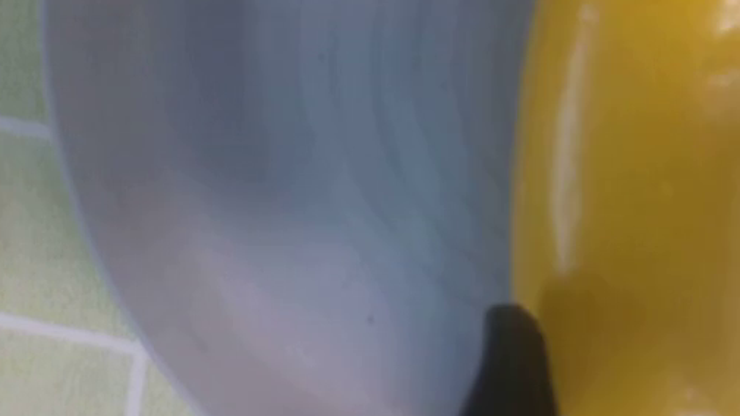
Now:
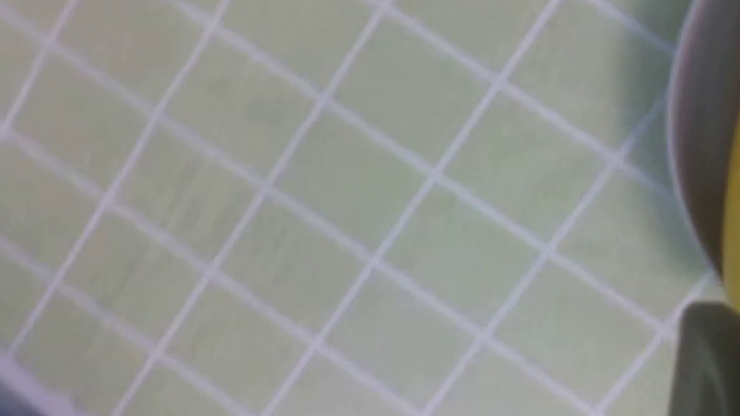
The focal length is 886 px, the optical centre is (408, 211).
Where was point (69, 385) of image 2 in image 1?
out of view
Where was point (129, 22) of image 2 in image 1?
out of view
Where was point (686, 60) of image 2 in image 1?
[124, 149]
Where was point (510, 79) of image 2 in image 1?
out of view
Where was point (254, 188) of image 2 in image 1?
out of view
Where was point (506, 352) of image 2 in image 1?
out of view
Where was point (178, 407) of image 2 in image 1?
out of view
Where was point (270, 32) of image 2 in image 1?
out of view
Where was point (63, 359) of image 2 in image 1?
out of view
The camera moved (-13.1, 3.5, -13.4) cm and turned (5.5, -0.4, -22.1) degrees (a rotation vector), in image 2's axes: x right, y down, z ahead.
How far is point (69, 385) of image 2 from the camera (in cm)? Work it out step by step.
Same point in image 1: out of view, so can't triangulate
Depth ≈ 35.0 cm
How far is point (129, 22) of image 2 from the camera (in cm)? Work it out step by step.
Same point in image 1: out of view, so can't triangulate
Depth ≈ 32.7 cm
